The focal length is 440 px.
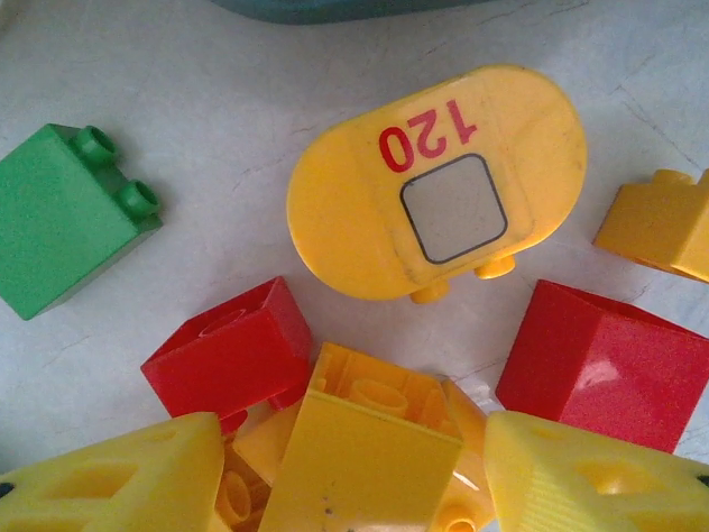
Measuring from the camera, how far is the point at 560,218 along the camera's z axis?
9.3 centimetres

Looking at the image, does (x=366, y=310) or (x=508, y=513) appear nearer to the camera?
(x=508, y=513)

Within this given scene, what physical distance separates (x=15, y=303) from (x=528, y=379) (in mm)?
133

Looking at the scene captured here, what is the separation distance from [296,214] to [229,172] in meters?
0.038

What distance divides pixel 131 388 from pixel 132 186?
6.1 cm

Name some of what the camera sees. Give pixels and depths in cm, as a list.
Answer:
- yellow brick (361, 452): 8.4 cm
- red brick (233, 351): 9.5 cm
- orange-yellow brick (664, 222): 10.3 cm

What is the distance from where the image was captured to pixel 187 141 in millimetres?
115

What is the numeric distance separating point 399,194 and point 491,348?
6.6 centimetres

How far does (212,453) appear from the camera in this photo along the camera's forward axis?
0.086 m

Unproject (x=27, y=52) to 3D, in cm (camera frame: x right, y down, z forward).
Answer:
(-8.2, -5.4, 10.8)

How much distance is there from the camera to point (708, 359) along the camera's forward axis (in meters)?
0.101

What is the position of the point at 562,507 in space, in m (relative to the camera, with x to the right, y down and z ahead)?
(0.029, 0.034, 0.062)

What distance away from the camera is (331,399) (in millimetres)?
83

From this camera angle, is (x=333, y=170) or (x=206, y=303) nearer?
(x=333, y=170)

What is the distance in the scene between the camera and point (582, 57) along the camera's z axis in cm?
11.6

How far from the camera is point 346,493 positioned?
8.5 centimetres

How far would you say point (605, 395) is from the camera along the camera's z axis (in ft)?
0.333

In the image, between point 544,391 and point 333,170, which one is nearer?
point 333,170
